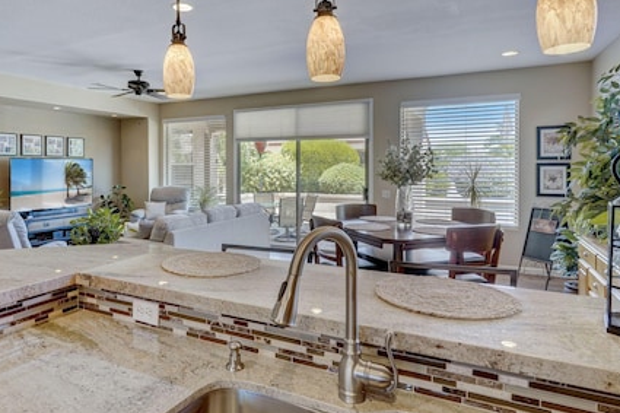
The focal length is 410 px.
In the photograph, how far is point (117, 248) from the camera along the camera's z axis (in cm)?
195

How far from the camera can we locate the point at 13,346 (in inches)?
47.9

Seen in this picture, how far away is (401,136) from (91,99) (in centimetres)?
487

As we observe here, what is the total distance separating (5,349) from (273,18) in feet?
9.80

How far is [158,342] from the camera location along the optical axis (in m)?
1.30

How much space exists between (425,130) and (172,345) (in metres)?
5.22

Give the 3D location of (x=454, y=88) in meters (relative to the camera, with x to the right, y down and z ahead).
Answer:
(1.90, -1.60, 5.67)

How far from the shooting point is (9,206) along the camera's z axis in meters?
5.50

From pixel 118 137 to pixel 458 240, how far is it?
6.78m

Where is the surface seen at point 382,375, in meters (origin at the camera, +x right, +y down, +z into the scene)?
(0.16, 0.38, 1.00)

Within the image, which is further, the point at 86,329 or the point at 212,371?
the point at 86,329

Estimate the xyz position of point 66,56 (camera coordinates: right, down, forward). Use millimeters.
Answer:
(-2716, -1673, 4130)

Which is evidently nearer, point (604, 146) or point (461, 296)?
point (461, 296)

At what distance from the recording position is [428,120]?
5.86m

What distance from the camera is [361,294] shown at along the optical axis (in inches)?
53.5

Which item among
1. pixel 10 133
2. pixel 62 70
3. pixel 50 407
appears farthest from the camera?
pixel 10 133

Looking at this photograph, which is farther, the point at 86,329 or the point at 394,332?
the point at 86,329

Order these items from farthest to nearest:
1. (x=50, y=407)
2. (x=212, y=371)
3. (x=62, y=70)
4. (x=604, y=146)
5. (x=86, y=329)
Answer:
(x=62, y=70)
(x=604, y=146)
(x=86, y=329)
(x=212, y=371)
(x=50, y=407)

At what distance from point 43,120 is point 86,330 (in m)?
6.29

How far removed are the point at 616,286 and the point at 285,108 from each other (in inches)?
233

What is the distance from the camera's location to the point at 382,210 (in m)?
6.11

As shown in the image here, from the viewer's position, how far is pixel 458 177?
5.78m

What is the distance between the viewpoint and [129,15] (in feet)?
10.1
